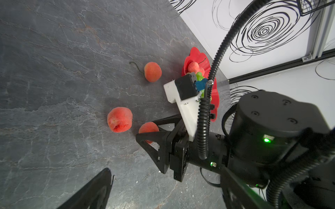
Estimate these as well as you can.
1. The gripper should point straight at the stemmed peach at pixel column 153, row 72. How far must it move in each in-plane direction? Round it. Reply in plain English.
Shift it 0.03 meters left and 0.03 meters up.
2. How far in the gripper's pointing direction does the stemmed peach at pixel column 153, row 72 lie beyond the fingertips? Round it. Reply in plain English.
Looks like 0.20 meters.
